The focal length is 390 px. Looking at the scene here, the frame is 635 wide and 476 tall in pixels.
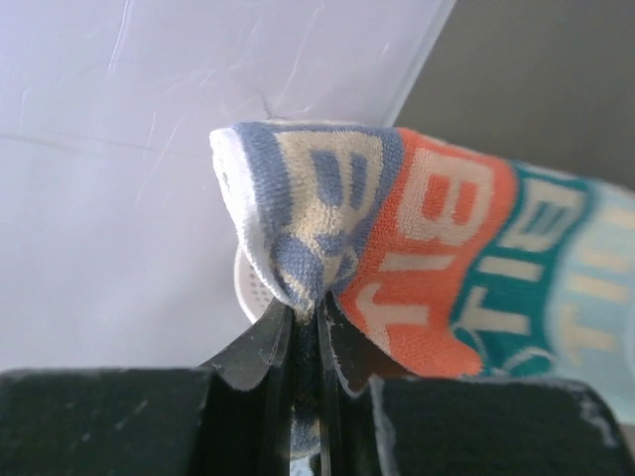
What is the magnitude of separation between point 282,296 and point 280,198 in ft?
0.09

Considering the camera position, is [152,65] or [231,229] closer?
[152,65]

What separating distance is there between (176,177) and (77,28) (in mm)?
160

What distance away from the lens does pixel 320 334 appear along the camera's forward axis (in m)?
0.10

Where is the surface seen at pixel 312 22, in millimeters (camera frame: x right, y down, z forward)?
(-6, -241, 425)

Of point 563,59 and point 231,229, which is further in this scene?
point 231,229

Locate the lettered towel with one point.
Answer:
[427, 249]

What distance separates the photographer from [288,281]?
115 mm

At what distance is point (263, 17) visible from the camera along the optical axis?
0.40 metres

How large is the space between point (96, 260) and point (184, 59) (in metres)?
0.24

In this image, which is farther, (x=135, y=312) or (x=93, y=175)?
(x=135, y=312)

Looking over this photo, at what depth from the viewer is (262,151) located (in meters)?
0.12

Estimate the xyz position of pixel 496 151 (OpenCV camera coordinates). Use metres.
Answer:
(0.167, -0.084, 0.360)

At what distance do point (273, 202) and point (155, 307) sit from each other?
447 millimetres

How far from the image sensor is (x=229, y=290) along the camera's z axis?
21.71 inches

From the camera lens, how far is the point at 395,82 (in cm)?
49.5

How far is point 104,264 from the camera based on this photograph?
438mm

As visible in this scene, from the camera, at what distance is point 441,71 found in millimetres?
423
